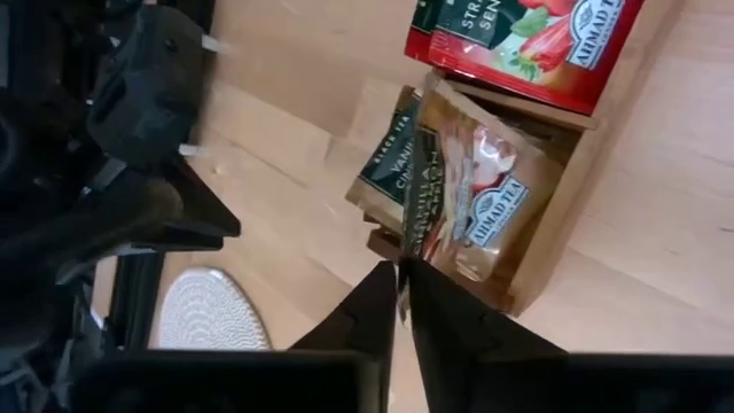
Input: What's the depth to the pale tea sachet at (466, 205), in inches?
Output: 5.9 inches.
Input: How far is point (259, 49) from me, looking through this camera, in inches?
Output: 12.5 inches.
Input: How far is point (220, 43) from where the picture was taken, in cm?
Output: 35.3 centimeters.
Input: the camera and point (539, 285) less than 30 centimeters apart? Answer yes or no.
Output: Yes.
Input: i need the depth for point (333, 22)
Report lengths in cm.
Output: 26.9 centimeters.
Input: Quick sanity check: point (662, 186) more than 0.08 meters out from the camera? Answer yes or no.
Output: Yes.
